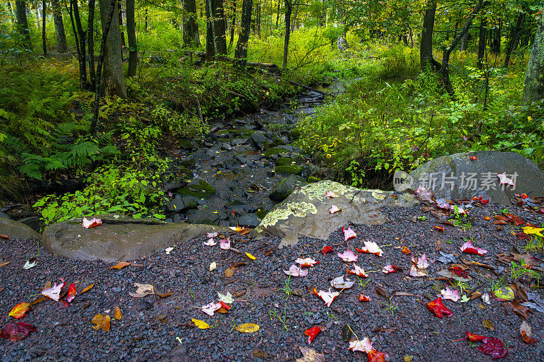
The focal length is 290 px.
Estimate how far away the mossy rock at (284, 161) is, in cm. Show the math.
Endpoints: (275, 162), (293, 160)
Real span ≈ 39.1 cm
Apparent span = √((293 - 275)² + (162 - 160)²) = 18 px
Distance = focal length · real span / apparent span = 290 · 39.1 / 18 = 629.9 cm
